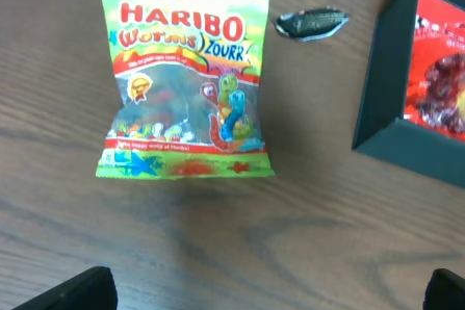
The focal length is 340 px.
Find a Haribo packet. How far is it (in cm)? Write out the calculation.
Pixel: (185, 24)
Opposite edges: (115, 79), (259, 79)
Size in the image = 259 - 115 = 144 px
True size ≈ 12.5 cm
Distance from the camera = focal length * true size / size in the image = 340 * 12.5 / 144 = 29.5 cm
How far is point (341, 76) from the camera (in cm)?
36.1
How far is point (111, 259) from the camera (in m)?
0.27
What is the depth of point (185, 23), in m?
0.29
